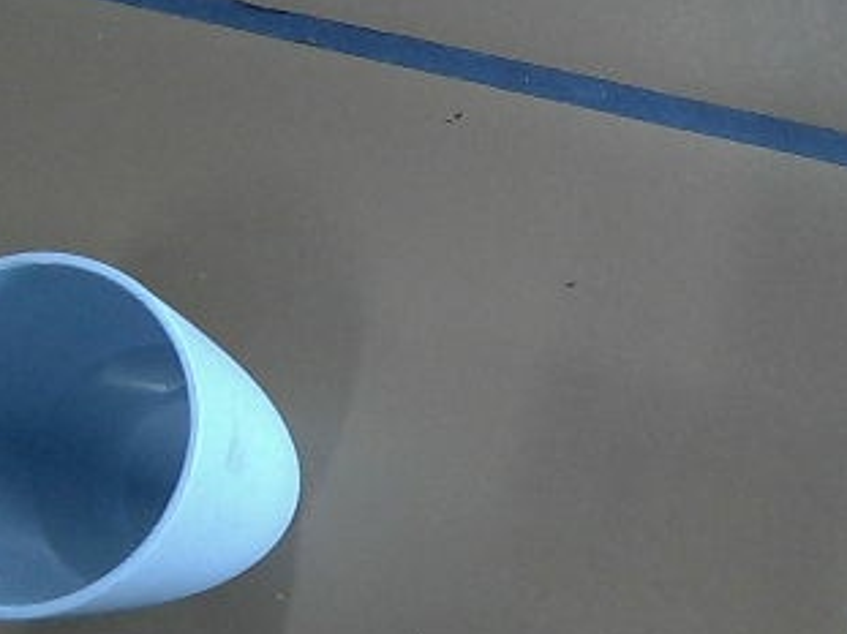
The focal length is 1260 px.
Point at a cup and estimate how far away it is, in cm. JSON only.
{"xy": [64, 455], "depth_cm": 34.9}
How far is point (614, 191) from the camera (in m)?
0.380
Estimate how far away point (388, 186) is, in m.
0.386
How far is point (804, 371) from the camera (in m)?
0.365
